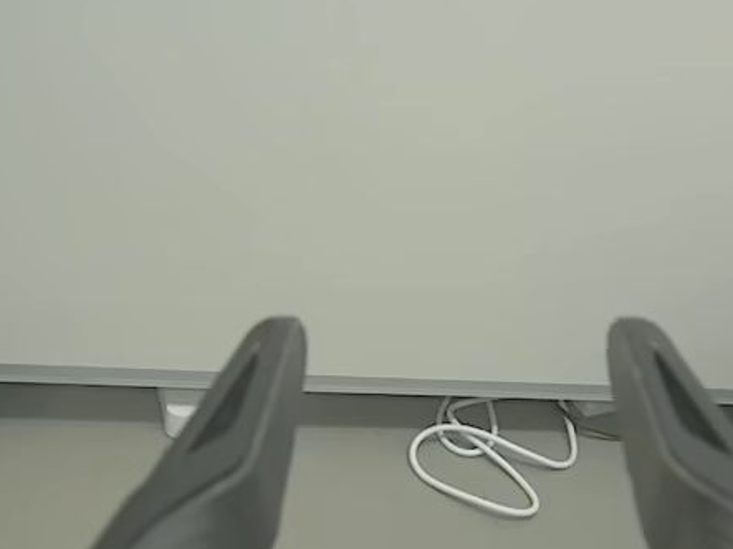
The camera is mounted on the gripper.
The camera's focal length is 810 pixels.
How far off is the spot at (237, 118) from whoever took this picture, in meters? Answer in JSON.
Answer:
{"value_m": 0.702}
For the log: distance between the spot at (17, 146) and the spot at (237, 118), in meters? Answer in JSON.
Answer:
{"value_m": 0.183}
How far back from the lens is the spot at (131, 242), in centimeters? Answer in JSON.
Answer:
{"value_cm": 76.1}
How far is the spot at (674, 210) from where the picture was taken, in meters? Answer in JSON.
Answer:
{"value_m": 0.745}
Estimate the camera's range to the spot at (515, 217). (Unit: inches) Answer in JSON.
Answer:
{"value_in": 29.5}
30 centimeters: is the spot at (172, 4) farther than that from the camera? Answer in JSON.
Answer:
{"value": true}
